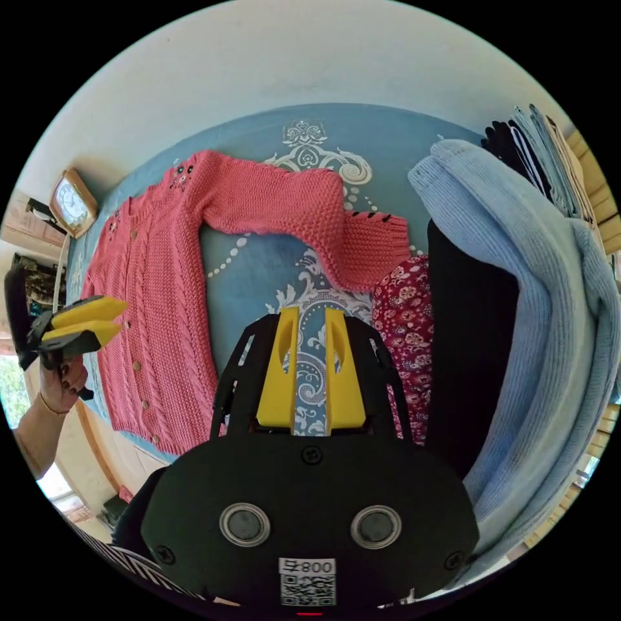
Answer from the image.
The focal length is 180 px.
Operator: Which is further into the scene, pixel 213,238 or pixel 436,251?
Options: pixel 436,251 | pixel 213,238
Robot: pixel 213,238
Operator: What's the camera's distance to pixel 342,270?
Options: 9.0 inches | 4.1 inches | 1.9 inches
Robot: 9.0 inches
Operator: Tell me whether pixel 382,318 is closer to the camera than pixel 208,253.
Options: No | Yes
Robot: Yes
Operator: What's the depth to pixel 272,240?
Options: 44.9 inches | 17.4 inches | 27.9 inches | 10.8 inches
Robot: 10.8 inches
